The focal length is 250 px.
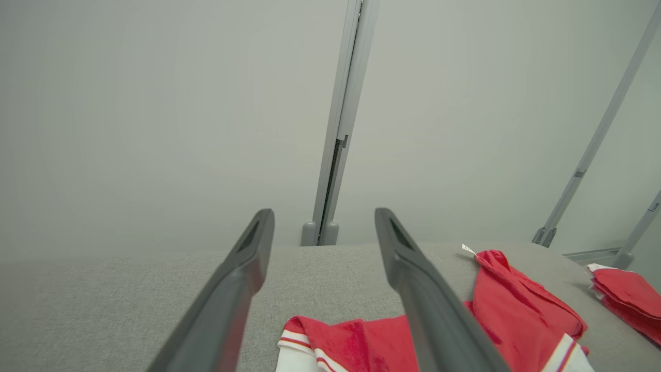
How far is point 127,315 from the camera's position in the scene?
9.47 inches

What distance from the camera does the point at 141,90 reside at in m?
0.49

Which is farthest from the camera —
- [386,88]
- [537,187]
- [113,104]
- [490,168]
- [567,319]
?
[537,187]

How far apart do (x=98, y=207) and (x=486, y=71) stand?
3.361ft

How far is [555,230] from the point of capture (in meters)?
1.08

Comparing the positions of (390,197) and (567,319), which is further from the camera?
(390,197)

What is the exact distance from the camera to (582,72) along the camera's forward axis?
30.69 inches

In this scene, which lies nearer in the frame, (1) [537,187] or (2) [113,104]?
(2) [113,104]

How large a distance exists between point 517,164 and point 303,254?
0.86 metres

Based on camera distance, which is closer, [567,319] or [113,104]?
[567,319]

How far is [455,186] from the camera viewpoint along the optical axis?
83.3 centimetres

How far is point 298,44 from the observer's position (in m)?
0.54

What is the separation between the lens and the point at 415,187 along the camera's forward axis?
2.588 ft

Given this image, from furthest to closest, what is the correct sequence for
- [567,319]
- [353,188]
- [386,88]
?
[353,188] > [386,88] > [567,319]

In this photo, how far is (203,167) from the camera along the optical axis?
1.923 feet

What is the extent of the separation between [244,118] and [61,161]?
14.97 inches

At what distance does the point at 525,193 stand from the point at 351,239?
703 millimetres

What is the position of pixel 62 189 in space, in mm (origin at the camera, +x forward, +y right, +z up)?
(519, -576, 13)

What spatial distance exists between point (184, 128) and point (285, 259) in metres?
0.38

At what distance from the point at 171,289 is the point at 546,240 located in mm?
1374

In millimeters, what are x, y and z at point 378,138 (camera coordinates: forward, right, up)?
(684, 127, 155)

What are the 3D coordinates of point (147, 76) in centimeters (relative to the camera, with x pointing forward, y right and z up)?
(48.4, -35.7, 23.2)

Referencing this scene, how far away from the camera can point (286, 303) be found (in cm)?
28.6
